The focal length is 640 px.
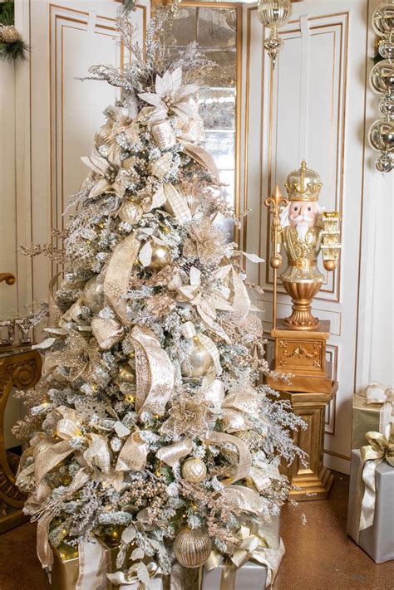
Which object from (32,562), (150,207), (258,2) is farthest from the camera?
(258,2)

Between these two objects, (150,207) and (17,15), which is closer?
(150,207)

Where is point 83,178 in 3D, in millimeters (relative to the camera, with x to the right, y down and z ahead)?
(-598, -613, 3365)

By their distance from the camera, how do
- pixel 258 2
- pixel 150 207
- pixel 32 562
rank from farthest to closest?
pixel 258 2
pixel 32 562
pixel 150 207

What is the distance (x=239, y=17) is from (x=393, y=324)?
183 centimetres

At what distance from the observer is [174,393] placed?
2.08 m

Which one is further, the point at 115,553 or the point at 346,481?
the point at 346,481

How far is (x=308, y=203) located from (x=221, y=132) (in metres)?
0.81

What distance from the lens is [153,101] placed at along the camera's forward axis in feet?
6.79

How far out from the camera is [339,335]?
10.9ft

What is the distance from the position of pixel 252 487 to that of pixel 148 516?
0.38m

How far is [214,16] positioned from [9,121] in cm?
124

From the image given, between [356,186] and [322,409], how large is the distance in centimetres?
112

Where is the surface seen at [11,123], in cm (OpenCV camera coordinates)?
(-96, -89, 329)

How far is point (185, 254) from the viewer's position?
2113mm

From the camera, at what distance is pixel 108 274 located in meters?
2.02

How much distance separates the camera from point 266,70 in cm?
340

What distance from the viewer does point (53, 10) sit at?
3.15 metres

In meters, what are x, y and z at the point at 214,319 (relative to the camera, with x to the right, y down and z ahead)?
(0.06, 0.08, 2.16)

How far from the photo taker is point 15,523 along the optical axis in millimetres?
2838

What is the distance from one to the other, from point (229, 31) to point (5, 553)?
2798mm

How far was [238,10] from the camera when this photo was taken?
3436mm

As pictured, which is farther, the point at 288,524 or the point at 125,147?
the point at 288,524
